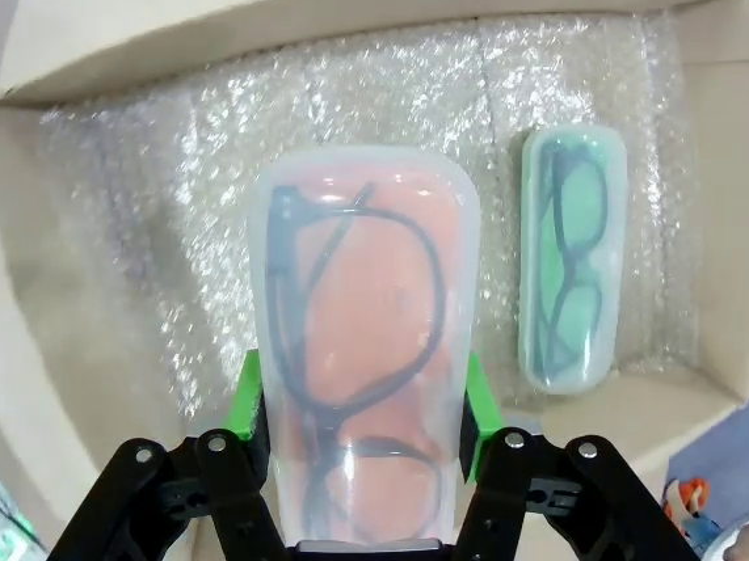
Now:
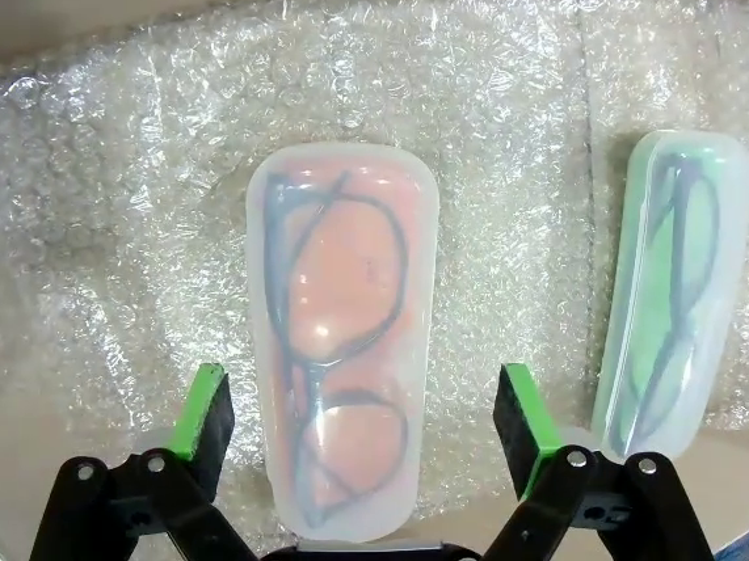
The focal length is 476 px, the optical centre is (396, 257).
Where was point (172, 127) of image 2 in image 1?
[204, 143]
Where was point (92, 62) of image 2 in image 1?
[148, 99]
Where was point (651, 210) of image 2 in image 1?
[538, 187]
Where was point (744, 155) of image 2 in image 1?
[619, 140]
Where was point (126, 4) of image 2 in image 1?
[174, 63]
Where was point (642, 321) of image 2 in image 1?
[542, 267]
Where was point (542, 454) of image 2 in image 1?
on the gripper
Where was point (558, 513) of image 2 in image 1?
on the gripper
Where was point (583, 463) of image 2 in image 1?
on the gripper
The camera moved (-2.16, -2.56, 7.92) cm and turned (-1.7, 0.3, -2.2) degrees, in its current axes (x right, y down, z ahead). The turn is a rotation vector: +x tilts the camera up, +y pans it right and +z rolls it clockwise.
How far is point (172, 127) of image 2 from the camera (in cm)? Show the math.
Same point in image 1: (204, 143)
Lens distortion: too large to triangulate
Depth by eye ≈ 14.7 cm
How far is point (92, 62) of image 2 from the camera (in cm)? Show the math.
Same point in image 1: (148, 99)
Lens distortion: too large to triangulate
Depth by eye ≈ 12.7 cm
